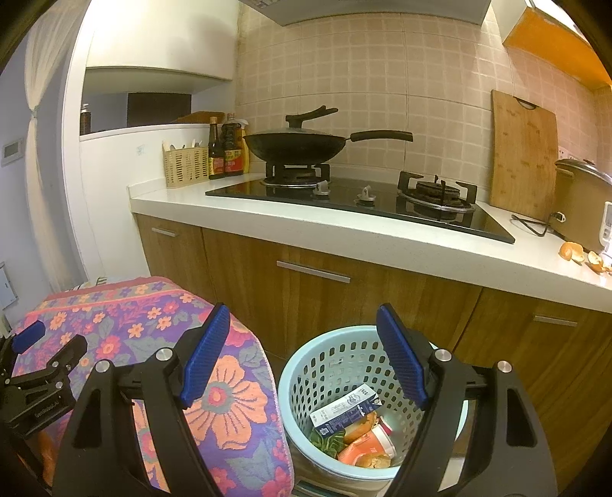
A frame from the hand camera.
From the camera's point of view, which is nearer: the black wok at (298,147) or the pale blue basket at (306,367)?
the pale blue basket
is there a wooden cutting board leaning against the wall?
yes, there's one propped up against the tiles on the right.
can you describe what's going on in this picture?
it's a kitchen with a gas stove set into a pale counter, a dark pan with a lid on one burner and wooden cabinets below. a plastic basket holding a few packaged items sits in front, next to a surface covered by a bright floral cloth. black and blue gripper parts show at the bottom of the view.
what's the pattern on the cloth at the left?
it has a colorful floral pattern on a purple background.
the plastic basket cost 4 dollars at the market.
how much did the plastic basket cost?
4 dollars
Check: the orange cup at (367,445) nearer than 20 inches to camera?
yes
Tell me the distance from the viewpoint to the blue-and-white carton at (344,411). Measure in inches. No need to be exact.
14 inches
